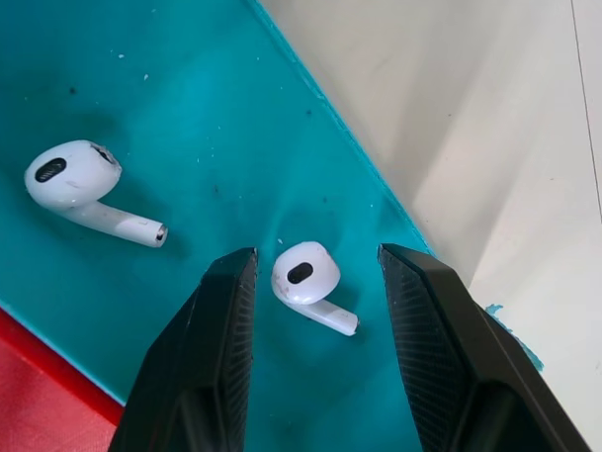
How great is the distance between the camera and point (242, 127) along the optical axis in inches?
4.06

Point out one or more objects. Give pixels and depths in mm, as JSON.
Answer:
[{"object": "earbuds", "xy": [305, 277], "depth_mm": 100}]

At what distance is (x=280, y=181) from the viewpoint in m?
0.110

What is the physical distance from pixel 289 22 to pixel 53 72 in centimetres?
5.8

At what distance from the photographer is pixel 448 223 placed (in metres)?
0.126

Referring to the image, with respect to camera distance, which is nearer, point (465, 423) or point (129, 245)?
point (465, 423)

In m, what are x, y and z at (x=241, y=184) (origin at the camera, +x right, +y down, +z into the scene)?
(-0.016, -0.011, 0.107)

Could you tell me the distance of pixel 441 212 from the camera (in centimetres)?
12.5

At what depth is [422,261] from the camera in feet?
0.266

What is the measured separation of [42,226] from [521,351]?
10.3cm

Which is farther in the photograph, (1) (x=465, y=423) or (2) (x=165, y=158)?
(2) (x=165, y=158)

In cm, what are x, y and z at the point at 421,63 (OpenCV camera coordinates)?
(3.4, -4.6, 11.0)

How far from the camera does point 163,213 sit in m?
0.104

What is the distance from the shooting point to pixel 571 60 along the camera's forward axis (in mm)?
118

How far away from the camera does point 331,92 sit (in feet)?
0.349

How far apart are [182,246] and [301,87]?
0.054m

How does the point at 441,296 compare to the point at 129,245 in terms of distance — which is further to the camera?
the point at 129,245

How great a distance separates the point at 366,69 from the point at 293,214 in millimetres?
45
